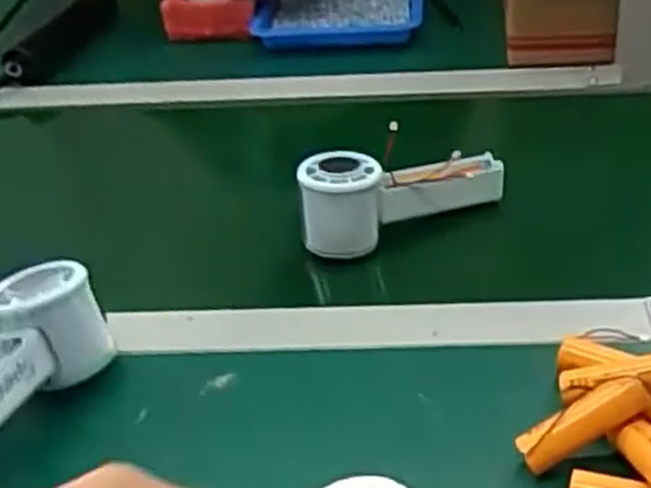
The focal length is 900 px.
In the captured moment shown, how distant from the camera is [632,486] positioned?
1.372 feet

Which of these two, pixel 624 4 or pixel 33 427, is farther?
pixel 624 4

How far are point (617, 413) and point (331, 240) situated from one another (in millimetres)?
250

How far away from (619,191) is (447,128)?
0.167 meters

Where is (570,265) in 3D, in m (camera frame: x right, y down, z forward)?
(0.227, 0.019, 0.808)

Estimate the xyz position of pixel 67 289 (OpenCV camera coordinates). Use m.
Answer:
(-0.146, 0.027, 0.535)

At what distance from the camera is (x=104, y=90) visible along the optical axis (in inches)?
35.39

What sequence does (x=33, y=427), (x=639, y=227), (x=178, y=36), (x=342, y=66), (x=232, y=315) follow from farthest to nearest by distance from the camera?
(x=178, y=36)
(x=342, y=66)
(x=639, y=227)
(x=232, y=315)
(x=33, y=427)

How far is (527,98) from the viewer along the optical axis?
0.804 m

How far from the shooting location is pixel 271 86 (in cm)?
87.2

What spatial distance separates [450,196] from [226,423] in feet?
0.766

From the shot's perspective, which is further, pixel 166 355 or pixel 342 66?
pixel 342 66

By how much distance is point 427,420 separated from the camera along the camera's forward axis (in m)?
0.495

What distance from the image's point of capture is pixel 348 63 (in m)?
0.883

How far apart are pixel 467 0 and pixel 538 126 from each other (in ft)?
0.771

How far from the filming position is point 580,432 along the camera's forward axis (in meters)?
0.439

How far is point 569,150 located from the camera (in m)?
0.797

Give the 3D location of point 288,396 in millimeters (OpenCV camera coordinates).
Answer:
(-21, 90, 531)

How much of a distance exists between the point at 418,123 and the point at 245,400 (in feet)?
1.259

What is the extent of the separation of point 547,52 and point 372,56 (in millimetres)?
170

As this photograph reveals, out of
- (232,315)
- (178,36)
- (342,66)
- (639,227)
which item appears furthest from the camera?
(178,36)

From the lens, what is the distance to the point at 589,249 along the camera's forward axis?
2.626ft

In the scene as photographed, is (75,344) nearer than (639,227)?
Yes
